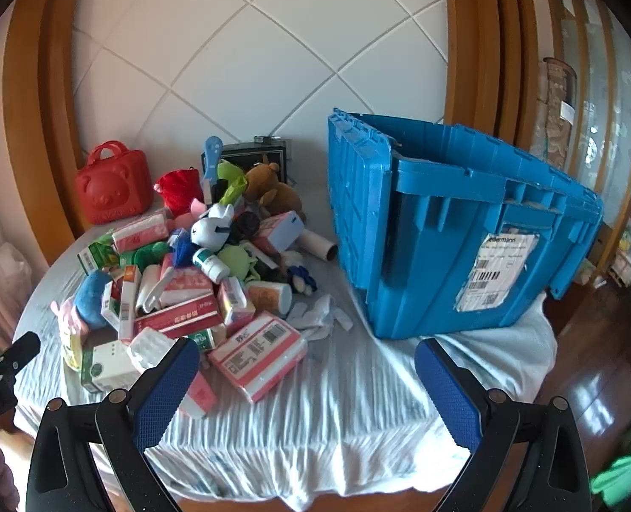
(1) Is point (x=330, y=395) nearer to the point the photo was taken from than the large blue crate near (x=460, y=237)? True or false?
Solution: false
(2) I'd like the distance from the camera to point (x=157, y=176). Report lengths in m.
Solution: 0.849 meters
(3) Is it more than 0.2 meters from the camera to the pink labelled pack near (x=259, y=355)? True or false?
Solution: true
